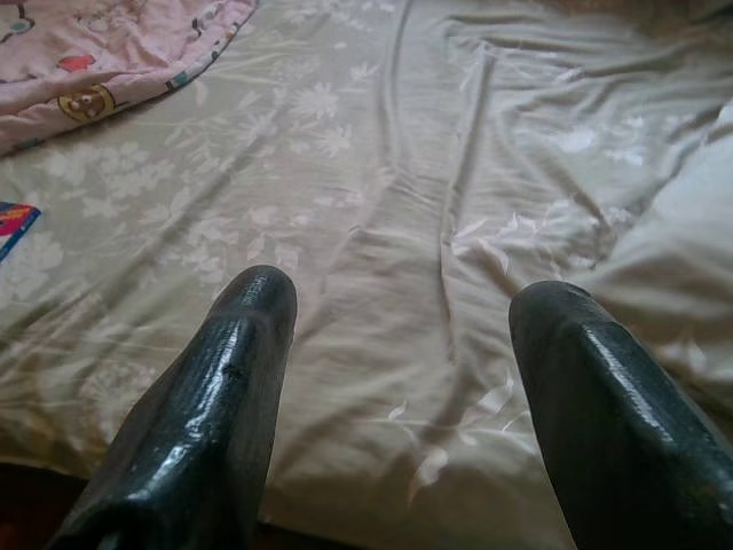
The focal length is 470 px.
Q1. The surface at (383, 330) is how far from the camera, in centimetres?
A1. The surface at (383, 330) sits about 45.9 centimetres away.

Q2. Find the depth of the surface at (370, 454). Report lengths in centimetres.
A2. It's about 39.4 centimetres away.

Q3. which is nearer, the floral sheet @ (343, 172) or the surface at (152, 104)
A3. It's the floral sheet @ (343, 172).

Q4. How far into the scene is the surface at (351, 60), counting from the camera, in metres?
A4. 0.772 metres, roughly.

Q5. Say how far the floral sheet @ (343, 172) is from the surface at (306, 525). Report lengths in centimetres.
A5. Looks like 41.6 centimetres.

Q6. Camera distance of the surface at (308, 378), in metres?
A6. It's roughly 0.440 metres from the lens.

